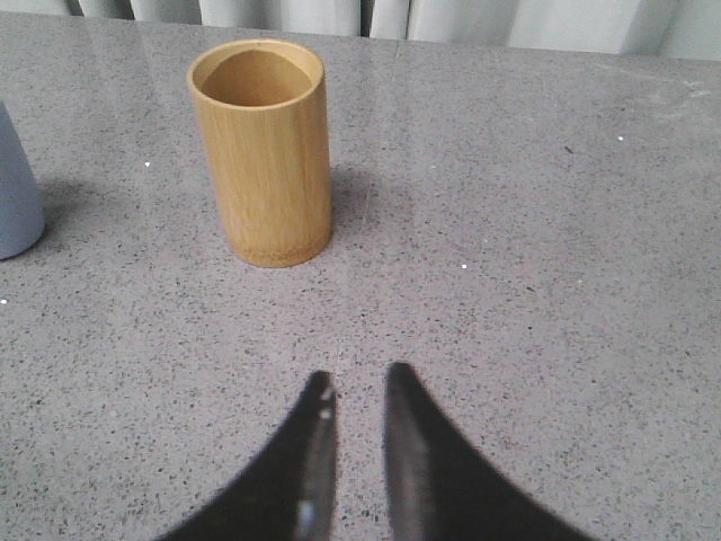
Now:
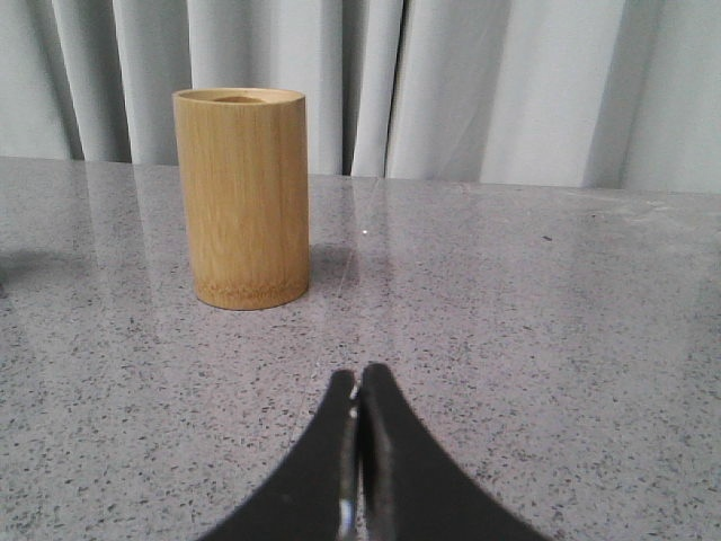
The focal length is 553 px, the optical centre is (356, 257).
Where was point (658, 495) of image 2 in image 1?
[607, 484]
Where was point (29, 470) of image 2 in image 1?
[129, 458]
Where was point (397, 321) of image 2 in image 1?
[413, 282]
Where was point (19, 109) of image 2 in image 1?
out of view
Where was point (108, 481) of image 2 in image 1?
[190, 469]
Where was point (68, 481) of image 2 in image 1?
[160, 470]
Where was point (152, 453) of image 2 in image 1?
[219, 441]
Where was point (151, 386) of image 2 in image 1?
[207, 365]
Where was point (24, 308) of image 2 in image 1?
[79, 266]
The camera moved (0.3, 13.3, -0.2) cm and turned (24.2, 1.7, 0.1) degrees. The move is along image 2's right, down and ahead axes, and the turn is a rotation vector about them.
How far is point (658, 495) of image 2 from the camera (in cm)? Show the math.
In image 1: (607, 484)
Lens distortion: small
Corrected for the turn = (607, 484) rotated by (-24.2, -1.7, -0.1) degrees = (669, 832)
Disparity in y = 832 - 495 = 337 px
Pixels from centre = 832 - 257 = 575 px
Depth = (focal length * move down - pixels from centre * move ahead) / disparity = (553 * 13.3 - 575 * (-0.2)) / 337 = (7354.9 - (-115)) / 337 = 7469.9 / 337 = 22.2 cm
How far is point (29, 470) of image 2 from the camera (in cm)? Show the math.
In image 1: (129, 458)
Lens distortion: small
Corrected for the turn = (129, 458) rotated by (-24.2, -1.7, -0.1) degrees = (35, 802)
Disparity in y = 802 - 470 = 332 px
Pixels from centre = 802 - 257 = 545 px
Depth = (focal length * move down - pixels from centre * move ahead) / disparity = (553 * 13.3 - 545 * (-0.2)) / 332 = (7354.9 - (-109)) / 332 = 7463.9 / 332 = 22.5 cm
